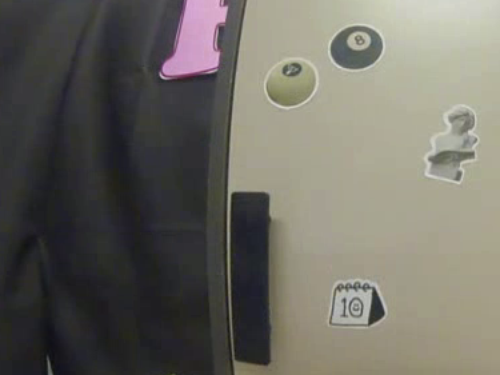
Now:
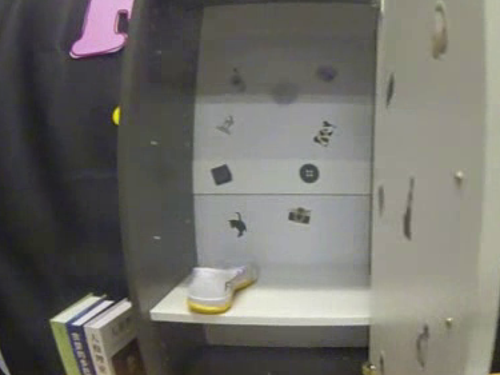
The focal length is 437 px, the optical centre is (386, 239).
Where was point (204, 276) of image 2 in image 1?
moved
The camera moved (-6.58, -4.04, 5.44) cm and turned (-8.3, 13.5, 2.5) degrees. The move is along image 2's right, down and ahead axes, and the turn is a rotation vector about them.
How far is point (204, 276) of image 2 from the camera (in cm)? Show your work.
Match in image 1: it moved, so can't triangulate
Estimated depth ≈ 19.0 cm
